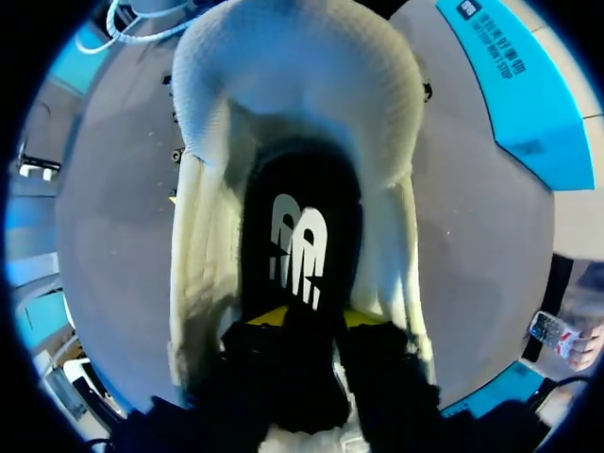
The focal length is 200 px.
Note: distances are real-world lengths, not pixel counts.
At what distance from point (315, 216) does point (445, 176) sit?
12.7cm

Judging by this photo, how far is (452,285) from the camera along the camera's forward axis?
0.151m

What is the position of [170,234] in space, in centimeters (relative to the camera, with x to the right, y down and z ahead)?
(-11.2, 0.2, 12.3)

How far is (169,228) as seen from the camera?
0.123 metres

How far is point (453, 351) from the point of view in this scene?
16.1cm

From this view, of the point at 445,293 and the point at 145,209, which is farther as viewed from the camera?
the point at 445,293

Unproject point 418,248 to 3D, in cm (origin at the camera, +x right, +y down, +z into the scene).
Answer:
(8.2, 1.3, 14.4)

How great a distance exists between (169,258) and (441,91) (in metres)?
0.299

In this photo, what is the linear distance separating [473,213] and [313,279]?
6.54 inches

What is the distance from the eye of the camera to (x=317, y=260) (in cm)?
10.6

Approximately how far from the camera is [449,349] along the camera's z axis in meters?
0.159

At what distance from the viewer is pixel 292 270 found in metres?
0.108

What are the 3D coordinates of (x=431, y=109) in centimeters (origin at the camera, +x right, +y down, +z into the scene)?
(10.9, -11.5, 13.7)

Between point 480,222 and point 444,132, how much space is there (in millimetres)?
96

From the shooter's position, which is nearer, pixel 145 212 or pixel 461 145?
pixel 145 212

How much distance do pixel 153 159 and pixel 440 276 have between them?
268mm

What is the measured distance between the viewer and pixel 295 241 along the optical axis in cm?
10.7

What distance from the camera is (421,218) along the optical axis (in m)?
0.142

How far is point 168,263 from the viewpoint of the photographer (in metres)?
0.125

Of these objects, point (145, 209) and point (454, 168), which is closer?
point (145, 209)

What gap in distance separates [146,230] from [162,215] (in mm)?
23
